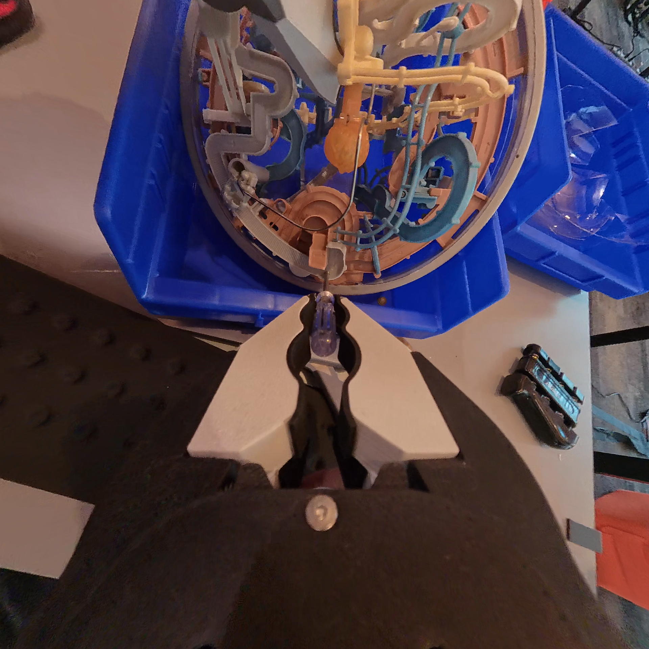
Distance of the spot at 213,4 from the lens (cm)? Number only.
9.1

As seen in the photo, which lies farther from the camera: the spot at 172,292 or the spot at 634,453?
spot at 634,453

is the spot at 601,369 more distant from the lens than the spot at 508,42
yes

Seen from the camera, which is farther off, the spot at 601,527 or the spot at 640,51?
spot at 640,51

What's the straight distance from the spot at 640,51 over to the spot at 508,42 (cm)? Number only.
585.7

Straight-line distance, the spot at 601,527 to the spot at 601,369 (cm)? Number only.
87.5

